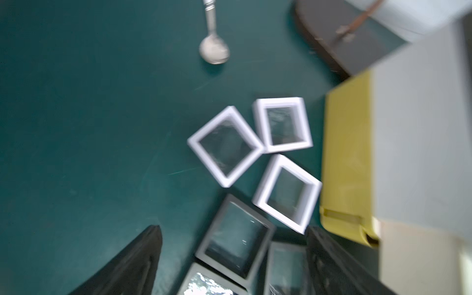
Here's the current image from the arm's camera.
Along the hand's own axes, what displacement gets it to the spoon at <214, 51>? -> left by 2.6cm, up by 9.2cm, forward by 19.1cm
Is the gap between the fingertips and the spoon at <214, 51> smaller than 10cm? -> no
